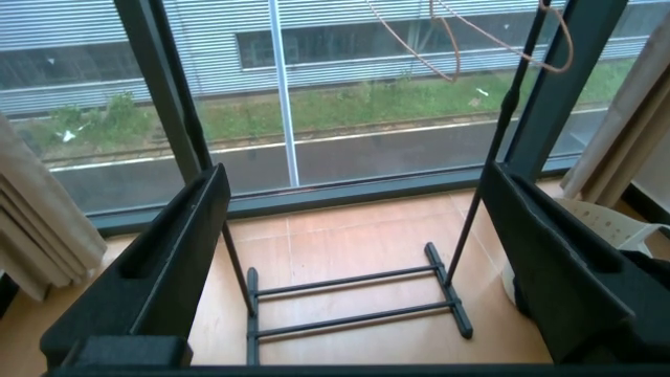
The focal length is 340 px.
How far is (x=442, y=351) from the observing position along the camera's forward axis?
3.716 ft
